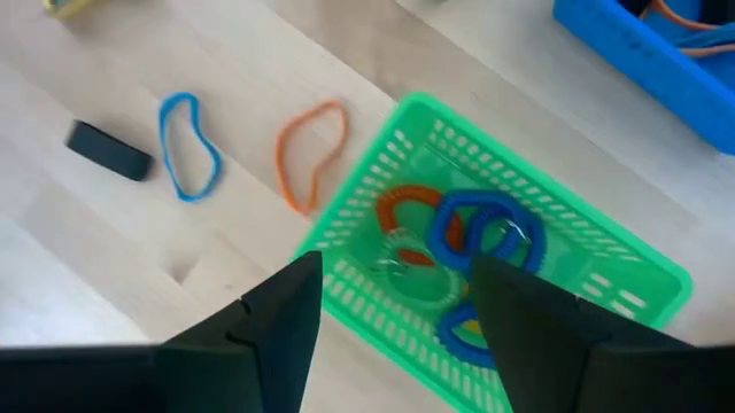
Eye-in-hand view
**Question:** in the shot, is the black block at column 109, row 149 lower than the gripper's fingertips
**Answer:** no

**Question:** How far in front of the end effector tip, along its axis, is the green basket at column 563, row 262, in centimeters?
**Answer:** about 9.7 cm

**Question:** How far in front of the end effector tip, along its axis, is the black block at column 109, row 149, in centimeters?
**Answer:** about 14.7 cm

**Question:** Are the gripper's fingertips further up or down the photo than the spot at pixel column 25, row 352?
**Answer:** up

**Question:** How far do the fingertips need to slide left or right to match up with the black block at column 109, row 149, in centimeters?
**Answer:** left 18.2 cm

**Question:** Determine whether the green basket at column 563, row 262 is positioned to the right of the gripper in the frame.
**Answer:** yes

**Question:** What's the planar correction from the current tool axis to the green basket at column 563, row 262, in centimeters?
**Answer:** right 10.5 cm, then down 5.2 cm

